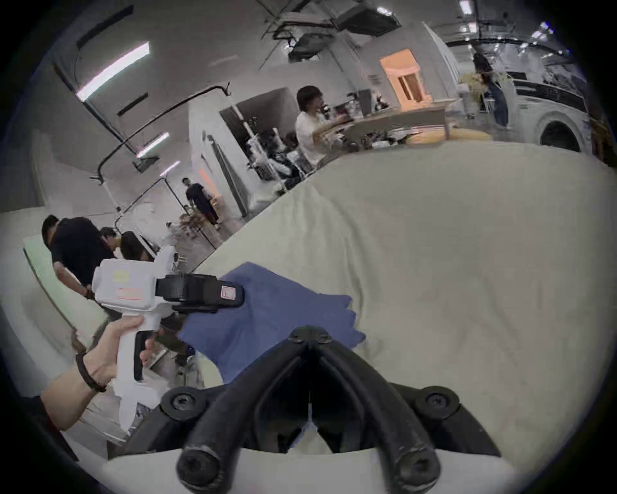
How much distance separates the camera from point 263,93?
a) 3.29 m b) 1.55 m
=> a
please estimate depth for point 213,143
a) 3.05 m b) 1.53 m
=> a
Which one's nearer, point 449,124 or point 210,105?
a) point 210,105 b) point 449,124
=> b
For this image, determine the depth of point 233,187.
a) 5.02 m b) 3.48 m c) 7.24 m d) 10.44 m
=> b
Which is the closer of the two, point 323,239 or point 214,104?
a) point 323,239 b) point 214,104
=> a
Now find how far point 214,104 is from point 213,143.
a) 1.55 m b) 0.96 m
=> b
